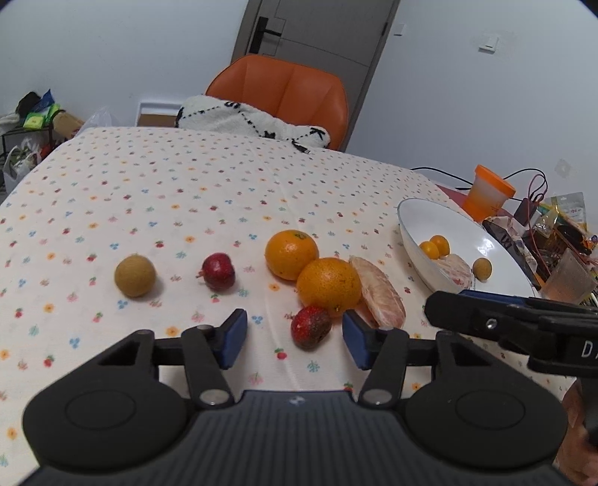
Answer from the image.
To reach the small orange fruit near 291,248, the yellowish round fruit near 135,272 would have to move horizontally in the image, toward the right.
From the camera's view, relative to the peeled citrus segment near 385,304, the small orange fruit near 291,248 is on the left.
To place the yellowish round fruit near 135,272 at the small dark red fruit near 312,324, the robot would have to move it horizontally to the right in the image.
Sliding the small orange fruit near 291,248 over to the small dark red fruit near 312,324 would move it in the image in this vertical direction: down.
